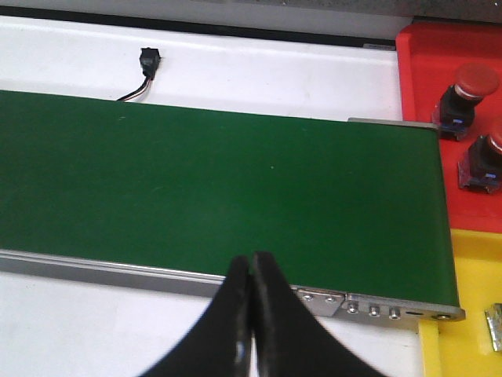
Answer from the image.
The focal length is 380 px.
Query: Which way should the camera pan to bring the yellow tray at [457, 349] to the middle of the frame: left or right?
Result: Right
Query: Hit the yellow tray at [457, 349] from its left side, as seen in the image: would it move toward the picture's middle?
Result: No
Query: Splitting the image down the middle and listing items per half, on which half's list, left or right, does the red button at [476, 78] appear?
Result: Right
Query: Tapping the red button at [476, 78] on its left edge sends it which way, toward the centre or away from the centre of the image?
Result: Away from the centre
